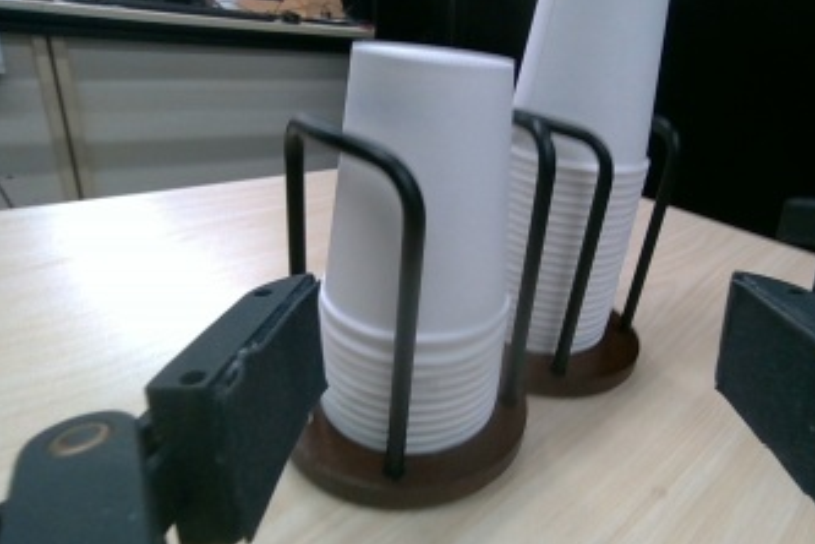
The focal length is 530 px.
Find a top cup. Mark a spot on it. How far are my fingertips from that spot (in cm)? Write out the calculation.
Where the fingertips would meet: pixel (515, 305), depth ≈ 11.4 cm
Top cup: pixel (586, 82), depth ≈ 22.4 cm
Forward = object depth − fingertip depth = 22.4 − 11.4 = 11.0 cm
Right of the fingertips ≈ 3.9 cm
Down from the fingertips ≈ -8.7 cm
Distance = √(forward² + right² + down²) = √(11.0² + 3.9² + (-8.7)²) = 14.6 cm
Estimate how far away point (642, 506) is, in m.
0.208
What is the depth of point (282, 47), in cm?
153.3
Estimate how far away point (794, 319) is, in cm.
7.8
